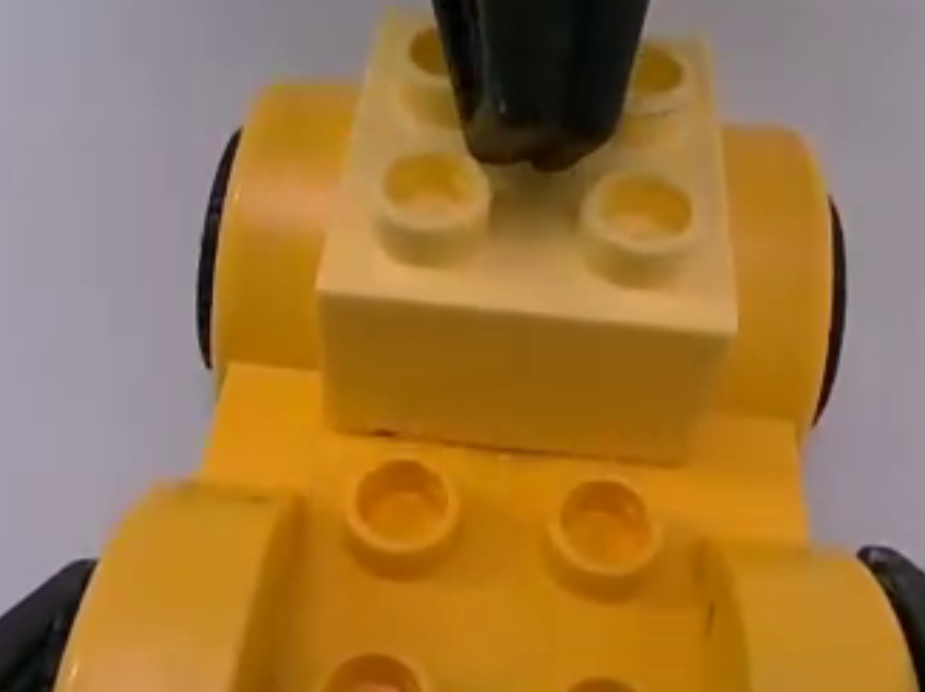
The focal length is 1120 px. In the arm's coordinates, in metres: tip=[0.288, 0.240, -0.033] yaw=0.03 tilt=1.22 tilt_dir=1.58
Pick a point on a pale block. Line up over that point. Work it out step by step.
Pale block: at (523, 353)
Where the gripper would land: (477, 619)
Error right in the image ≈ 0.002 m
Error up in the image ≈ 0.012 m
Image right, in the arm's axes = (cos(yaw), sin(yaw)) = (cos(0.03), sin(0.03)) = (1.000, 0.030)
Image up, in the arm's axes = (-sin(yaw), cos(yaw)) = (-0.030, 1.000)
Move = error right × image right + error up × image up = 0.002 × (1.000, 0.030) + 0.012 × (-0.030, 1.000) = (0.002, 0.012) m
Goal = tip + move = (0.288, 0.240) + (0.002, 0.012) = (0.290, 0.252) m
Length of the move = √(0.002² + 0.012²) = 0.012 m
Lined up already (within 0.02 m)? 0.012 < 0.02, so yes
